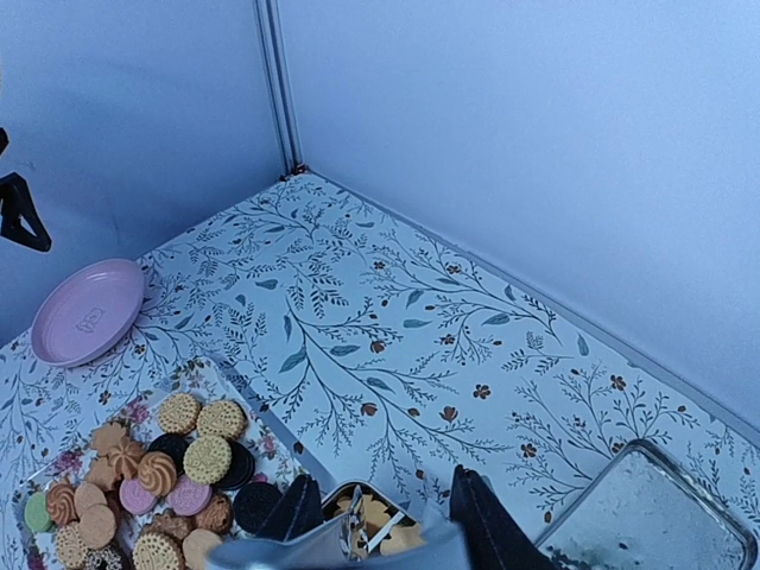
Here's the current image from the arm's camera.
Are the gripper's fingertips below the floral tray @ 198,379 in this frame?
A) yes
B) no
A) yes
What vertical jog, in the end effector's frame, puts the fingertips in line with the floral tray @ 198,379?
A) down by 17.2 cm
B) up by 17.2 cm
A) down by 17.2 cm
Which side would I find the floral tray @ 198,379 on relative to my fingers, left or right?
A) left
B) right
A) left
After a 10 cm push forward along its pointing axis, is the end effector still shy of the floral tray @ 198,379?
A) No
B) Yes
B) Yes
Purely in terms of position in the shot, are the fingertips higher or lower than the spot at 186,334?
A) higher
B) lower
B) lower
